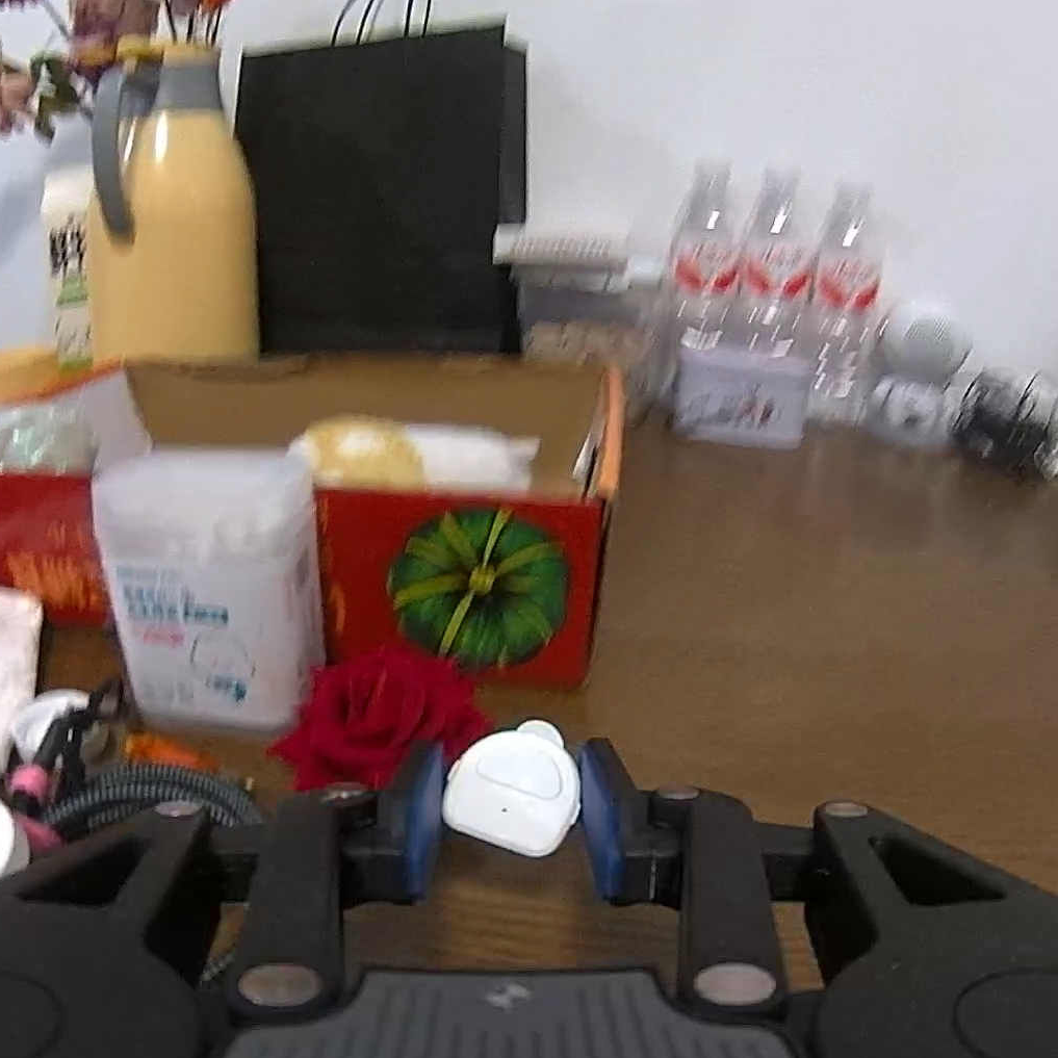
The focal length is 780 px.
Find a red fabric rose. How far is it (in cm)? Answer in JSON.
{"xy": [391, 699], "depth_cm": 19.9}
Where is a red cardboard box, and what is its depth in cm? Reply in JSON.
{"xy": [489, 582], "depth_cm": 24.4}
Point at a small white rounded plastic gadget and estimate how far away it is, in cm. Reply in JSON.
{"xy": [512, 789], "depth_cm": 12.3}
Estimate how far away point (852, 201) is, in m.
0.57
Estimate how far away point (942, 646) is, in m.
0.29
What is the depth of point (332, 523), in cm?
24.1
